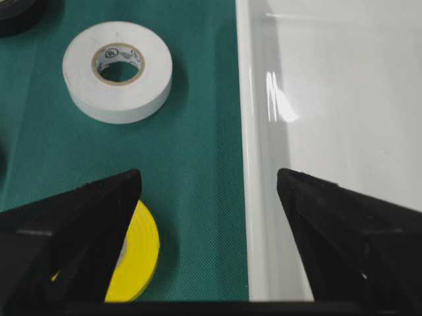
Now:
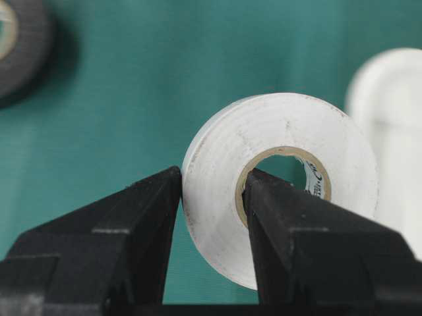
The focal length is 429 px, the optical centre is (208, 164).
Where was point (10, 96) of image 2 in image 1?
[24, 20]
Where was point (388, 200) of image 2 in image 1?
[290, 65]
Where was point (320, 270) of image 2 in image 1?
on the gripper
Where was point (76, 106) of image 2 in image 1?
[67, 29]
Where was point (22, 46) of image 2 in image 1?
out of view
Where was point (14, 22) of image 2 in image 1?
out of view
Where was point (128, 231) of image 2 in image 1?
on the gripper
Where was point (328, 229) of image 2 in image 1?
on the gripper
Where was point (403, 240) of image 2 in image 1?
on the gripper
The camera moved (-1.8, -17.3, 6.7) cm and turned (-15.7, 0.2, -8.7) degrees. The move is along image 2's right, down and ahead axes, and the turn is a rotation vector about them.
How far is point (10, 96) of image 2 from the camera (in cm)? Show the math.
In image 1: (24, 20)
Lens distortion: small
With the camera's turn undone = (24, 20) rotated by (15.7, -0.2, 8.7) degrees = (31, -161)
Parallax in y = -161 − 96 = -257 px
Pixels from centre = -161 − 164 = -325 px
Depth = (focal length × move down − pixels from centre × move ahead) / parallax = (429 × (-17.3) − (-325) × 6.7) / (-257) = (-7421.7 − (-2177.5)) / (-257) = -5244.2 / (-257) = 20.4 cm
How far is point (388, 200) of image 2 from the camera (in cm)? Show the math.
In image 1: (290, 65)
Lens distortion: small
With the camera's turn undone = (290, 65) rotated by (15.7, -0.2, 8.7) degrees = (322, -54)
Parallax in y = -54 − 200 = -254 px
Pixels from centre = -54 − 164 = -218 px
Depth = (focal length × move down − pixels from centre × move ahead) / parallax = (429 × (-17.3) − (-218) × 6.7) / (-254) = (-7421.7 − (-1460.6)) / (-254) = -5961.1 / (-254) = 23.5 cm
